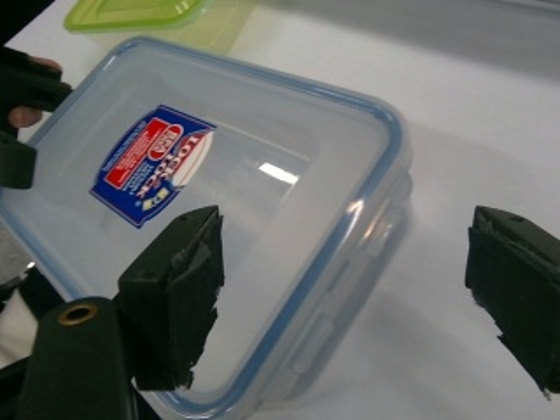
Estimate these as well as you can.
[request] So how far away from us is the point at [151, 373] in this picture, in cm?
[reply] 7.1 cm
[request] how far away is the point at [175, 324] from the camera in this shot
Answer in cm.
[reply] 7.1 cm
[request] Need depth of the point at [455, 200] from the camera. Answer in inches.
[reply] 6.9 in
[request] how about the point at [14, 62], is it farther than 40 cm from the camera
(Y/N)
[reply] N
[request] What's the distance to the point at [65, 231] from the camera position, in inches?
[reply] 7.0 in
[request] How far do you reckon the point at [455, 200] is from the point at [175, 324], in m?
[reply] 0.150 m
